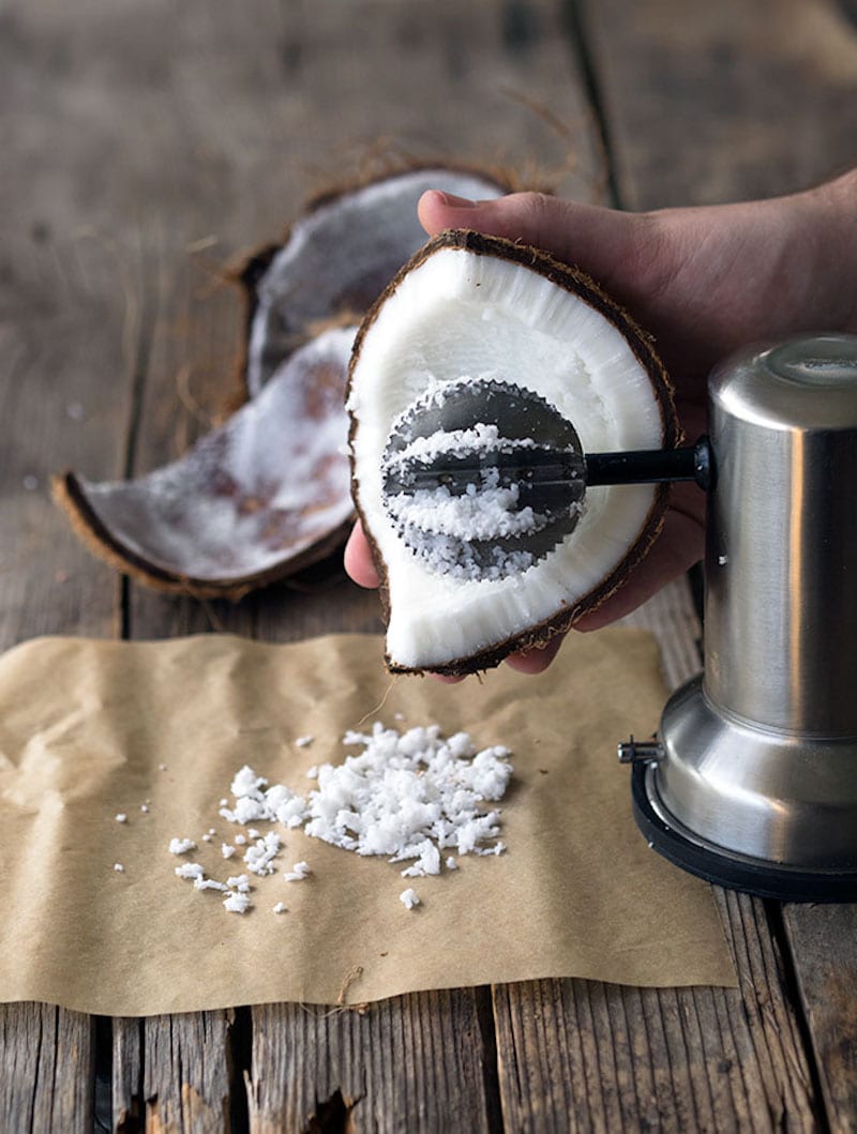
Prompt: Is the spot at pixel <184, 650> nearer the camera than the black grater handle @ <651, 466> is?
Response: no

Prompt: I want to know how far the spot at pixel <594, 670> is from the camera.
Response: 63.7 centimeters

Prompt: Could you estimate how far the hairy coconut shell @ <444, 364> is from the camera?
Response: 56.6 centimeters

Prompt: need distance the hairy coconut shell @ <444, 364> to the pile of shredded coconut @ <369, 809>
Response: 11.8 centimeters

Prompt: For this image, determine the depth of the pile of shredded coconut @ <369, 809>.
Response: 57.8 centimeters

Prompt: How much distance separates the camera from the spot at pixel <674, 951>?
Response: 52.6 centimeters

